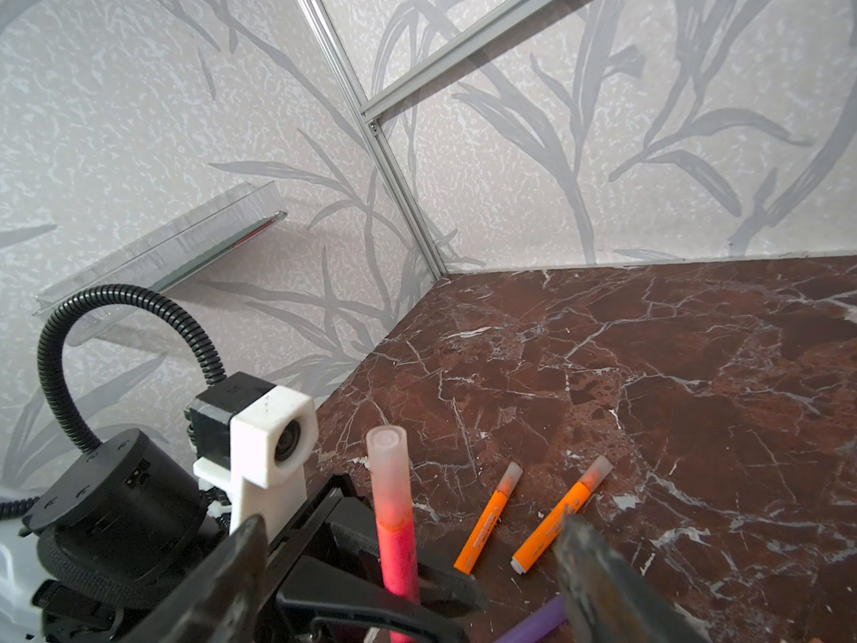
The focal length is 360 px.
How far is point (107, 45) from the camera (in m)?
0.546
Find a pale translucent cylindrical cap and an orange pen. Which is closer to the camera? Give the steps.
Pale translucent cylindrical cap: at (387, 438), depth ≈ 13.5 cm
Orange pen: at (541, 541), depth ≈ 33.1 cm
Depths: 13.5 < 33.1
Closer: pale translucent cylindrical cap
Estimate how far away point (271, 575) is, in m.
0.164
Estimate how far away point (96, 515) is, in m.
0.176
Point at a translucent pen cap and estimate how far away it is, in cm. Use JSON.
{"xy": [601, 467], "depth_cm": 35.6}
